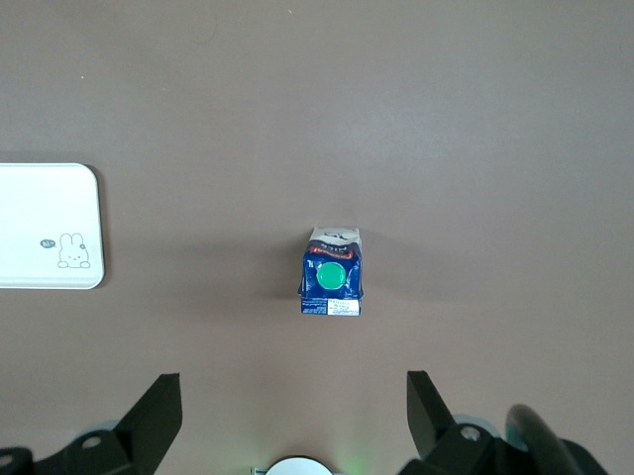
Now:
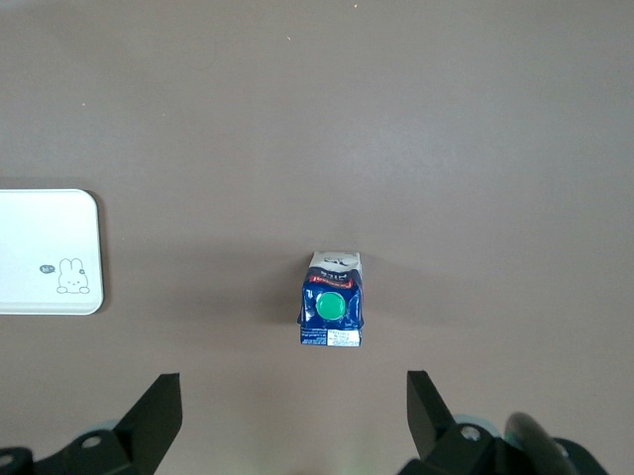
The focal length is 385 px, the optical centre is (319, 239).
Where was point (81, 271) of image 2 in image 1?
[82, 246]
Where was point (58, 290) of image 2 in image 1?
[59, 265]
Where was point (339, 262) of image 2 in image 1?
[339, 236]
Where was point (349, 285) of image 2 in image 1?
[349, 256]
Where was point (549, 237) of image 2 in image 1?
[546, 215]
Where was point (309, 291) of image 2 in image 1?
[310, 261]
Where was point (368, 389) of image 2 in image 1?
[365, 363]
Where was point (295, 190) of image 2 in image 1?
[295, 166]
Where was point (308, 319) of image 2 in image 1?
[308, 288]
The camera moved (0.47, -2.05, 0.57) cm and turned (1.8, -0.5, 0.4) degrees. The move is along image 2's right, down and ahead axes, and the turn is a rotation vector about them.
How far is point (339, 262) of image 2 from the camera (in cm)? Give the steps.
In image 1: (339, 236)
Lens distortion: small
Without the rotation = (339, 236) rotated by (-1.8, 0.5, -0.4) degrees = (342, 248)
Shift in y = 248 − 262 = -14 px
Pixels from centre = 248 − 239 = 9 px
Depth = (focal length × move down − pixels from centre × move ahead) / shift = (385 × (-2.05) − 9 × 0.57) / (-14) = (-789.25 − 5.13) / (-14) = -794.38 / (-14) = 56.7 cm
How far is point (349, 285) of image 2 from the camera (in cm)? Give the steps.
In image 1: (349, 256)
Lens distortion: small
Without the rotation = (349, 256) rotated by (-1.8, 0.5, -0.4) degrees = (353, 268)
Shift in y = 268 − 285 = -17 px
Pixels from centre = 268 − 239 = 29 px
Depth = (focal length × move down − pixels from centre × move ahead) / shift = (385 × (-2.05) − 29 × 0.57) / (-17) = (-789.25 − 16.53) / (-17) = -805.78 / (-17) = 47.4 cm
